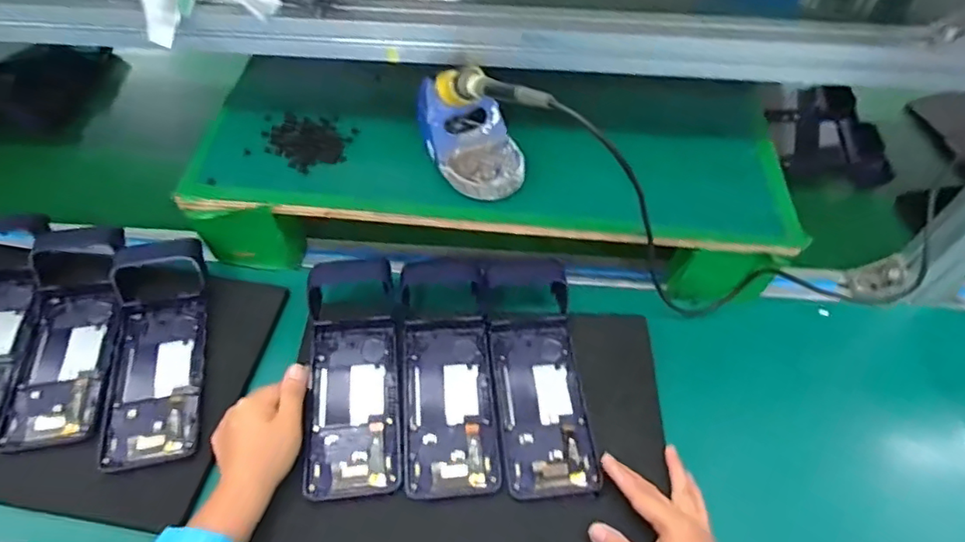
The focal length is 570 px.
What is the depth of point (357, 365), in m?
0.495
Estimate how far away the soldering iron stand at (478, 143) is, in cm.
53.4
